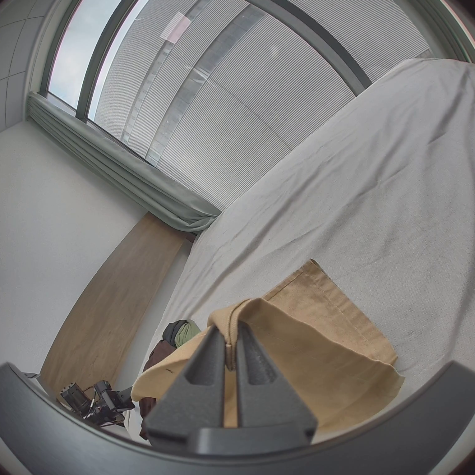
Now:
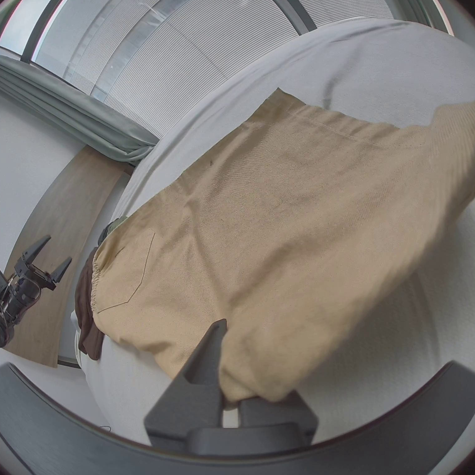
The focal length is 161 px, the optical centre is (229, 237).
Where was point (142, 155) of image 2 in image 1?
[203, 227]
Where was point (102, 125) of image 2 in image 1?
[164, 196]
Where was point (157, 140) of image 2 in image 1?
[218, 212]
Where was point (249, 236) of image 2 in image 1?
out of view
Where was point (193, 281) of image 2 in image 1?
out of view
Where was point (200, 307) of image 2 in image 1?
out of view
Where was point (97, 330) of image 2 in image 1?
hidden
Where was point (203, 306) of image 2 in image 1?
out of view
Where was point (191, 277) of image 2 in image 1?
out of view
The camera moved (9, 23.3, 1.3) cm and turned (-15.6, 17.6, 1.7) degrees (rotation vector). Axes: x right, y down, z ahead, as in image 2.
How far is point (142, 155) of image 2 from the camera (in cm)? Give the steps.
In image 1: (203, 227)
Lens distortion: too large to triangulate
Depth: about 106.2 cm
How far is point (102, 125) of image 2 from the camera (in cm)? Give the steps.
In image 1: (164, 196)
Lens distortion: too large to triangulate
Depth: about 81.8 cm
